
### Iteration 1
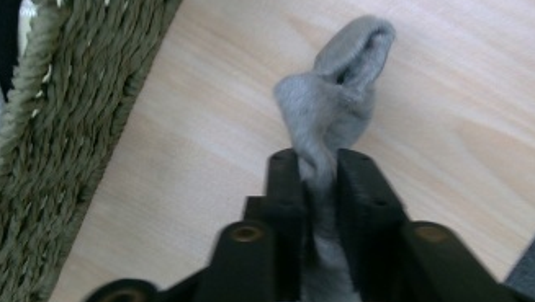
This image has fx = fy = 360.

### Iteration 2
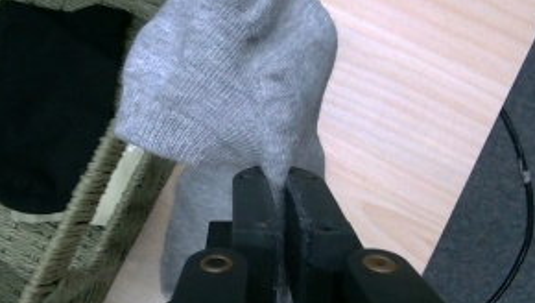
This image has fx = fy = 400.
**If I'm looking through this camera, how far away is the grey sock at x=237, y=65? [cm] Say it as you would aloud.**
nine centimetres

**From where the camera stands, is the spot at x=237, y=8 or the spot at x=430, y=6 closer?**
the spot at x=237, y=8

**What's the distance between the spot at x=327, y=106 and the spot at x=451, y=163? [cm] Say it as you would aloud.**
ten centimetres

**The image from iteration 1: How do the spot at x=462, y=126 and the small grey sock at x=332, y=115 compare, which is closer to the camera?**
the small grey sock at x=332, y=115

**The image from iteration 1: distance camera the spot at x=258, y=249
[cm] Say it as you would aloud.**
seven centimetres

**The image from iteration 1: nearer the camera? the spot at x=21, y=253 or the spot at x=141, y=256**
the spot at x=21, y=253

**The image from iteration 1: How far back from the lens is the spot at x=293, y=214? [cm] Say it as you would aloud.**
eight centimetres

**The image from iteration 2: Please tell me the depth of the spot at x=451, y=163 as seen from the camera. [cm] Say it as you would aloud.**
thirty centimetres

